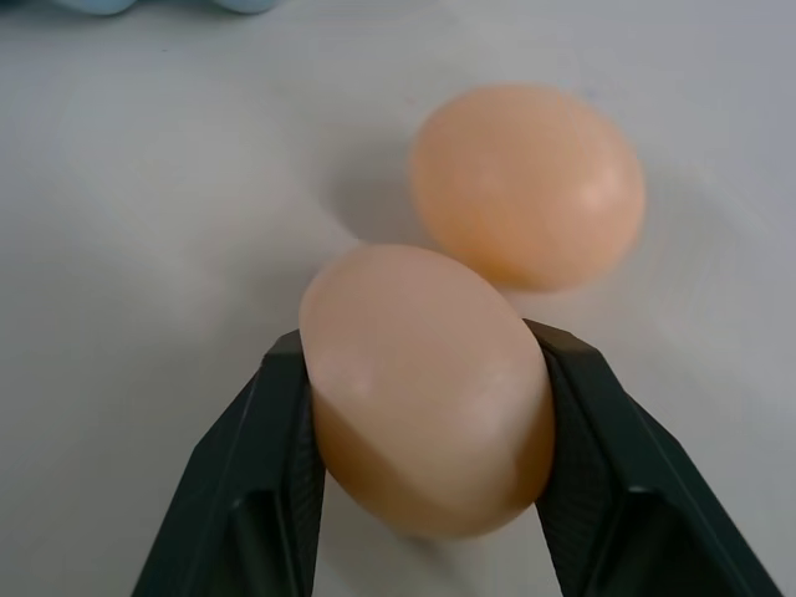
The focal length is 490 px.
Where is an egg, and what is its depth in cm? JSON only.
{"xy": [432, 403], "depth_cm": 6.7}
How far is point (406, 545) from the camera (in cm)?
8.1
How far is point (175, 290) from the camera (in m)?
0.12
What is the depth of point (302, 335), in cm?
7.8
